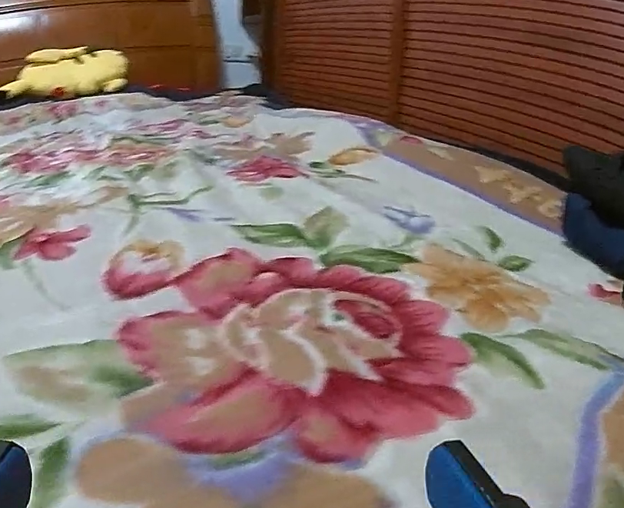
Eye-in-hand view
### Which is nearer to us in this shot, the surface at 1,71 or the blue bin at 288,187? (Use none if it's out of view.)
none

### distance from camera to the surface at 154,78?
About 196.3 cm

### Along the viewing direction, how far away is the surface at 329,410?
About 30.6 cm

